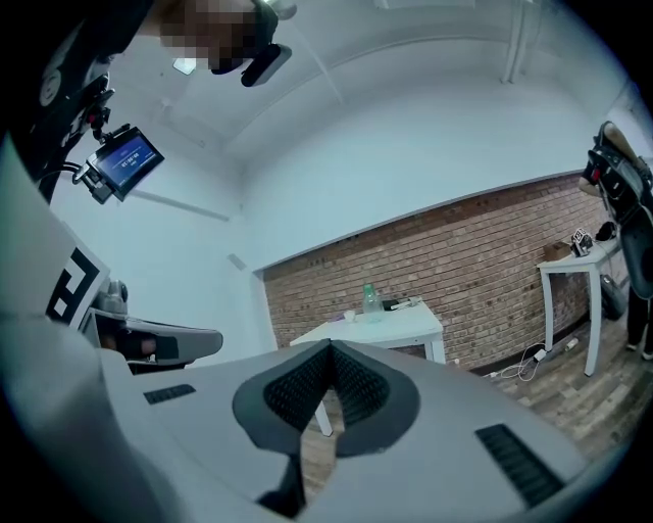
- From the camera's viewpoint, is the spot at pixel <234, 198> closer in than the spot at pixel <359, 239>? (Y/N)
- N.
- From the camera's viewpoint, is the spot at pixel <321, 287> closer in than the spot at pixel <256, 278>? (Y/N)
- Y.
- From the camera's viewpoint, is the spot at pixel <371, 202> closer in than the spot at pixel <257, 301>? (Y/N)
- Y.
